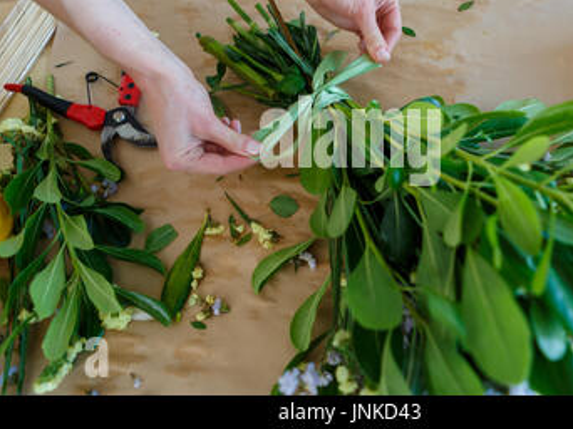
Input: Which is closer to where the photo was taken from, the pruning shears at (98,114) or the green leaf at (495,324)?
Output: The green leaf
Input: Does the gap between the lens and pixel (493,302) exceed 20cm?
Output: Yes
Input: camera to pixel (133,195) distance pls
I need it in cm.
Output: 81.2cm
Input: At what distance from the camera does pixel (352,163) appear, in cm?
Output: 70.3cm
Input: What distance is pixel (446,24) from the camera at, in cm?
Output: 92.7cm
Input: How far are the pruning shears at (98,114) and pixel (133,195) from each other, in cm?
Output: 12.3cm
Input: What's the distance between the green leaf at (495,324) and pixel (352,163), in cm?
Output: 26.5cm
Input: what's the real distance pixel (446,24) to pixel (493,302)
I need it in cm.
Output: 52.4cm
